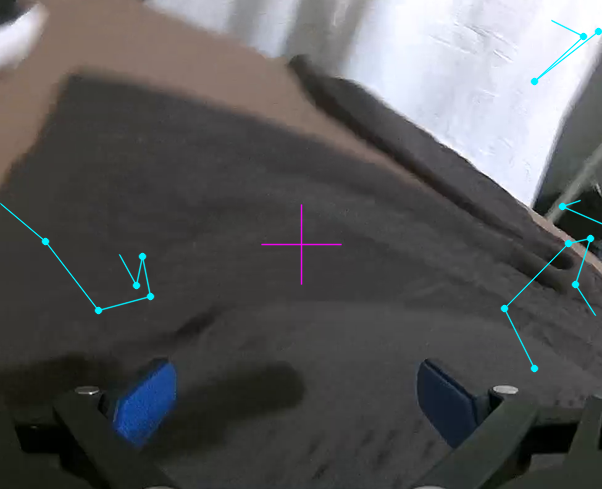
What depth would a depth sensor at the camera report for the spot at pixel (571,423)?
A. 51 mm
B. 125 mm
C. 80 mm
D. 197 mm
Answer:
C
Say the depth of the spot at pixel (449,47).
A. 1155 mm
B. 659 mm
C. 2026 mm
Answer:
B
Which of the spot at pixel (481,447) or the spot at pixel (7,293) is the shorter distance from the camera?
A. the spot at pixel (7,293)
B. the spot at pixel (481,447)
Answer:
B
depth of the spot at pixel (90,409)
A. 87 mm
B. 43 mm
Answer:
A
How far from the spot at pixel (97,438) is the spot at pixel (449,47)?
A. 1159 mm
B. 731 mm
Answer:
B
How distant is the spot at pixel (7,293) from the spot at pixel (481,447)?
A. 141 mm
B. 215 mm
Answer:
B
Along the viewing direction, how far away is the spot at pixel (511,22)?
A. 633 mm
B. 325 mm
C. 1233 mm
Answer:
A
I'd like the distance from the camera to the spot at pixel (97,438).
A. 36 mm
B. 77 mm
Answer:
B
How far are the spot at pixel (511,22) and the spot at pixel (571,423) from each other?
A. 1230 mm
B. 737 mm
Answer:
B
